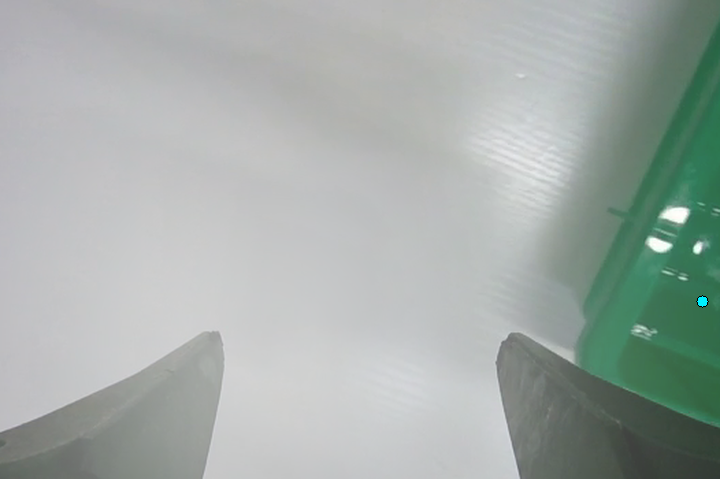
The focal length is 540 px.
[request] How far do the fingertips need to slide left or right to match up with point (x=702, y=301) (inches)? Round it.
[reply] I'd say 6 inches to the right.
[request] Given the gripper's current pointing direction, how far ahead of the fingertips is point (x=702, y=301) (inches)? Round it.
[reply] About 2 inches along the axis.
